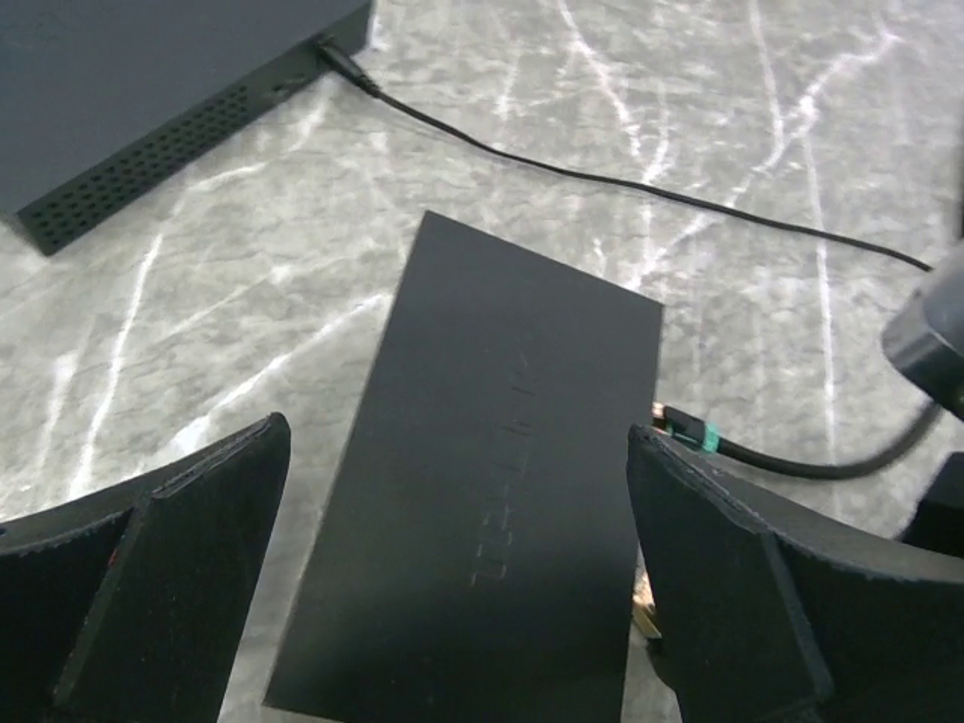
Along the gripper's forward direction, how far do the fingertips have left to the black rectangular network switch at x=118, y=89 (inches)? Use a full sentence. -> The black rectangular network switch at x=118, y=89 lies ahead of the gripper tips, along the gripper axis, by 4.2 inches.
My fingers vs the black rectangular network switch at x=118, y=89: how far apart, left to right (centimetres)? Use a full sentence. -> To be in line with the black rectangular network switch at x=118, y=89, the fingertips should slide 11.3 centimetres left.
